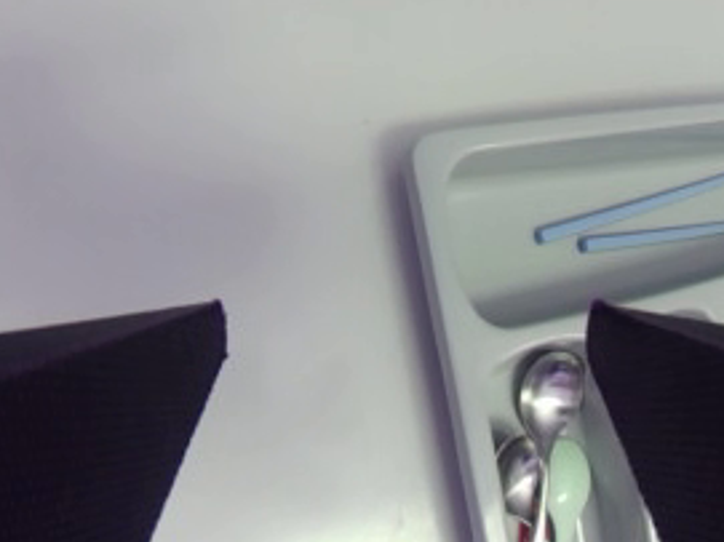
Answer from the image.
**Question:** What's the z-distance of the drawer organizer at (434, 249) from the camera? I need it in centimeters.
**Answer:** Approx. 22.8 centimeters

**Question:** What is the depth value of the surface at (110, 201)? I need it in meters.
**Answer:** Approx. 0.238 meters

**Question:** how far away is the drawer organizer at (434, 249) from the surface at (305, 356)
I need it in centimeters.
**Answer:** Approx. 6.8 centimeters

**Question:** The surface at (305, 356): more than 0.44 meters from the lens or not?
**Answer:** No

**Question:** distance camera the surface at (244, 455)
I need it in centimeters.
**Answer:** Approx. 23.2 centimeters

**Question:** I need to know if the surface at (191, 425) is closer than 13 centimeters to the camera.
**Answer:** Yes

